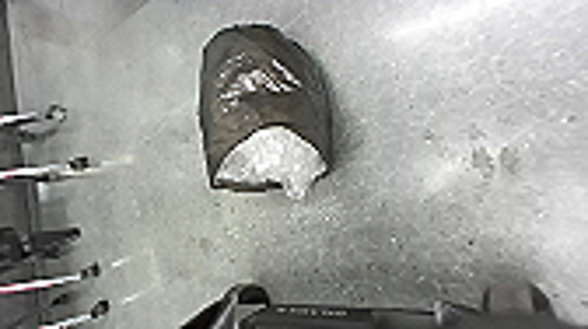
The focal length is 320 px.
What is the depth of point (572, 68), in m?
0.460
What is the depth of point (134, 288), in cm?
125.9
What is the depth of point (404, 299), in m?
0.621
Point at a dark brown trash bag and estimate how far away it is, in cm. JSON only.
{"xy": [278, 96], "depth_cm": 55.6}
